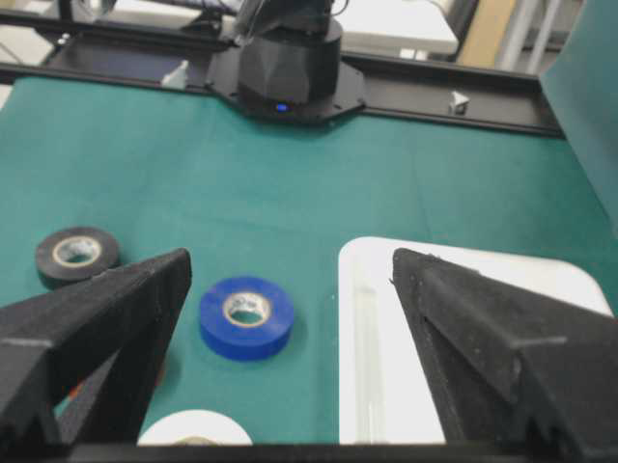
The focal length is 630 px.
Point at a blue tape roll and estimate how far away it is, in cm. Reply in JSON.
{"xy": [235, 340], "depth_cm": 45.4}
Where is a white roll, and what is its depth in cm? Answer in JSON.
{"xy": [189, 426], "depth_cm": 39.3}
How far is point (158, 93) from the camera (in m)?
0.754
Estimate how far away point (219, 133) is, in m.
0.701
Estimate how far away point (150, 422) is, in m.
0.411
